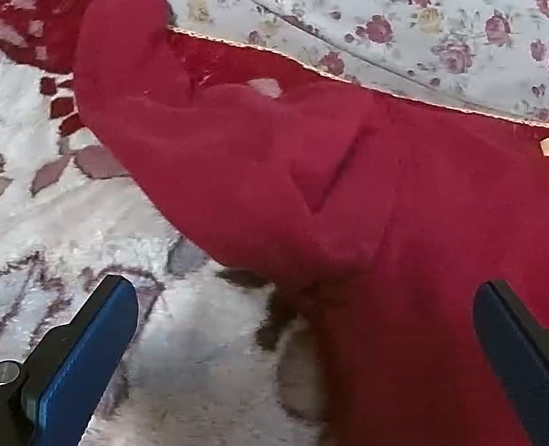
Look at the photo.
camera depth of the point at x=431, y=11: 34.0 cm
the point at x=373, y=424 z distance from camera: 16.2 cm
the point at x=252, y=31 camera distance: 39.3 cm
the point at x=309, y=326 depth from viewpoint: 19.9 cm
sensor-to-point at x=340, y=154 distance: 21.8 cm
